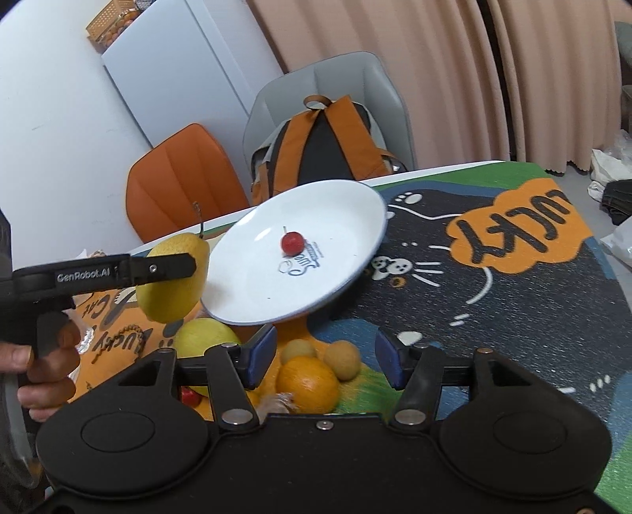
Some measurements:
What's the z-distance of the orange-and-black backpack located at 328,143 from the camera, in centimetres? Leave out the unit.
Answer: 62.3
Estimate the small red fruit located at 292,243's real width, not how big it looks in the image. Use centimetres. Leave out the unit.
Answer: 2.6
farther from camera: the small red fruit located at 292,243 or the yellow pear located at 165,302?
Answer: small red fruit
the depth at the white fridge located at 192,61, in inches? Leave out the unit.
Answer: 31.6
